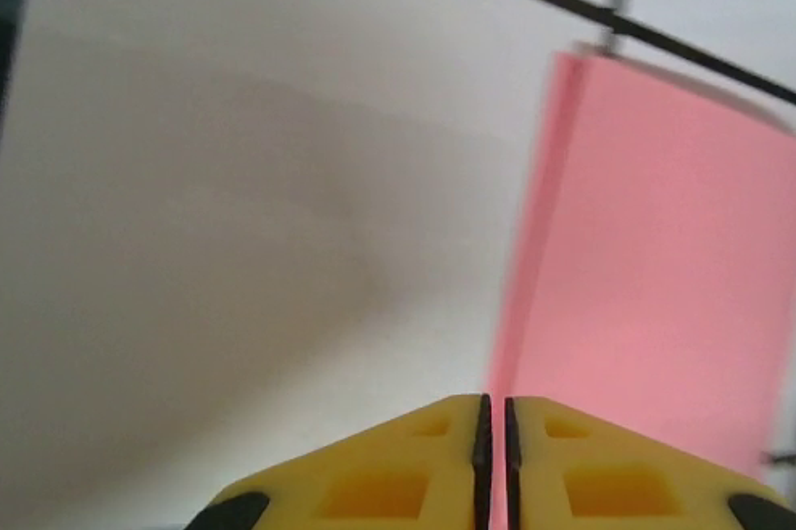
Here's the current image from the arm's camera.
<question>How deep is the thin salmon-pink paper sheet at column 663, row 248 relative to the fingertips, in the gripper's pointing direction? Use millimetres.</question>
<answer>56 mm</answer>
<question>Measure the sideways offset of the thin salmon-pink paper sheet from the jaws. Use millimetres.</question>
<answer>right 38 mm</answer>
